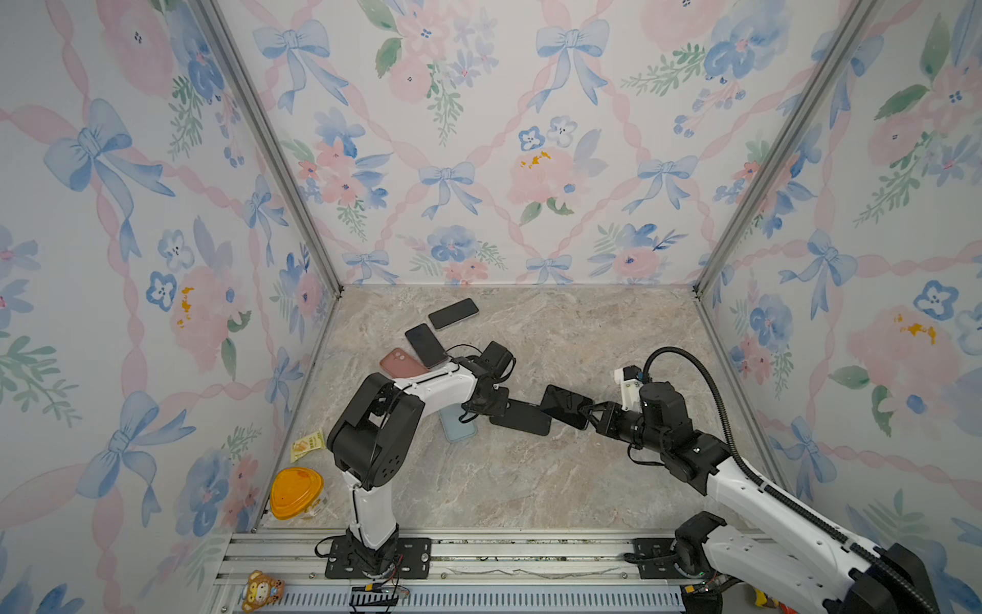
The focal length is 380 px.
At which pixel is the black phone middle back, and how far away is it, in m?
(429, 350), 1.086 m
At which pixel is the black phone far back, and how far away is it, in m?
(446, 316), 1.150 m
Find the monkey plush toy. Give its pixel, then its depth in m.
(261, 592), 0.693 m
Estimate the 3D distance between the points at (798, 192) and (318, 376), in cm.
127.0
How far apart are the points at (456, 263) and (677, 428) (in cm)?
80.1
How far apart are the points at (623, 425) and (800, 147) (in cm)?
76.5
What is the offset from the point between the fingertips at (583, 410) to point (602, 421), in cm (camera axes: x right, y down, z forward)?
1.6, 0.2, -9.3
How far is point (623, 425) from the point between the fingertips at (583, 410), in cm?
11.8
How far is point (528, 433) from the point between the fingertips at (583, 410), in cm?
17.6
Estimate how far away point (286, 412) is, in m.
0.993
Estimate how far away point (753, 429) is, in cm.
95.7
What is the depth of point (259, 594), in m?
0.689
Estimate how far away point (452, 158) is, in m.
0.946
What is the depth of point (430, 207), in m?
1.047
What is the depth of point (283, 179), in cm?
93.9
